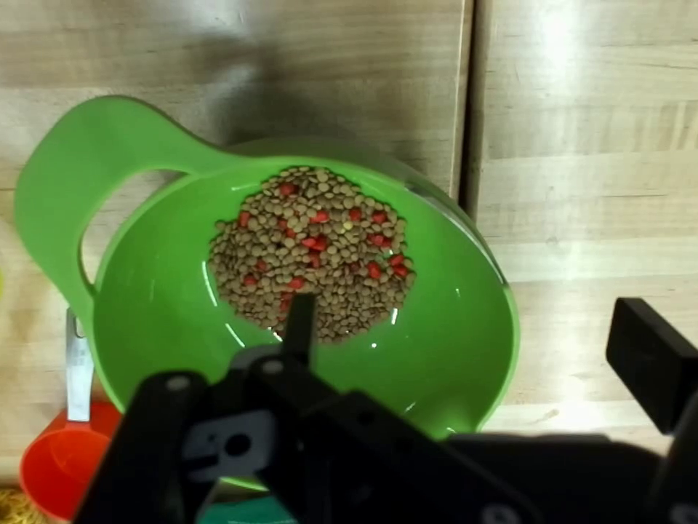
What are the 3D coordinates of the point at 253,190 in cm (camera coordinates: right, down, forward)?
(-4.8, -3.6, 27.2)

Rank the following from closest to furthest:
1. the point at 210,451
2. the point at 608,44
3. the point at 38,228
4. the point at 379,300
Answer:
the point at 210,451 < the point at 38,228 < the point at 608,44 < the point at 379,300

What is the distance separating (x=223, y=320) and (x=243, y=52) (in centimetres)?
14.6

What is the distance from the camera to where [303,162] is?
18.5 centimetres

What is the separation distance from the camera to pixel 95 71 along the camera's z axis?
0.26 metres

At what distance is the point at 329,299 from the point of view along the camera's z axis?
307mm

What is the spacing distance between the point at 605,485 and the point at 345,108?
217 millimetres

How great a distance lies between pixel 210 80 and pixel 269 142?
0.07m

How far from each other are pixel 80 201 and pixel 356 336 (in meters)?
0.17

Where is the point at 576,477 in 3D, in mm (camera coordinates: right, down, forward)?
(37, 35, 86)

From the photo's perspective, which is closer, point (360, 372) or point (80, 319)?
point (80, 319)

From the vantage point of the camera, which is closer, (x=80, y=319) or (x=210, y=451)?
(x=210, y=451)

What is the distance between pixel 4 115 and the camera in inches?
10.54

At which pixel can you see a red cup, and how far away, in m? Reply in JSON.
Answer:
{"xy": [64, 466], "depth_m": 0.368}

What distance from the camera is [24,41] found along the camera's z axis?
25.0 cm

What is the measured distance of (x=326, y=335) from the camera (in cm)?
32.2

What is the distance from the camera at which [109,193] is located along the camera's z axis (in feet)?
0.65

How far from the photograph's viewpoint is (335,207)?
0.910ft
